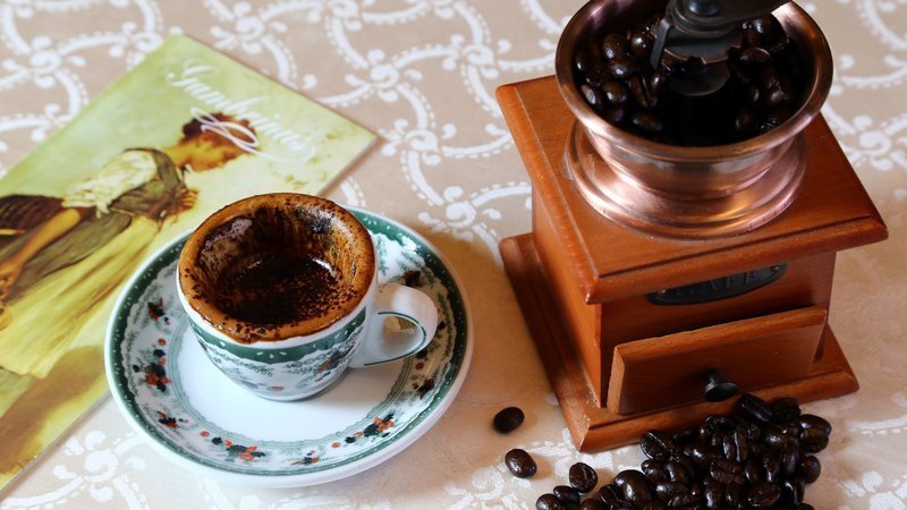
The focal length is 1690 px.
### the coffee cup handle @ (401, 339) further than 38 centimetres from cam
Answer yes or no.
yes

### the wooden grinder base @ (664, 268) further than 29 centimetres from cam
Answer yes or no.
yes

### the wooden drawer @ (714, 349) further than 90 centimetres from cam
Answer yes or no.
no

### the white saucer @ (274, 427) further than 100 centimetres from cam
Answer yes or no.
no

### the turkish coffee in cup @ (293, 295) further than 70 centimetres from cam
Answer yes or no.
no

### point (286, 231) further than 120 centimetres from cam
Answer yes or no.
no

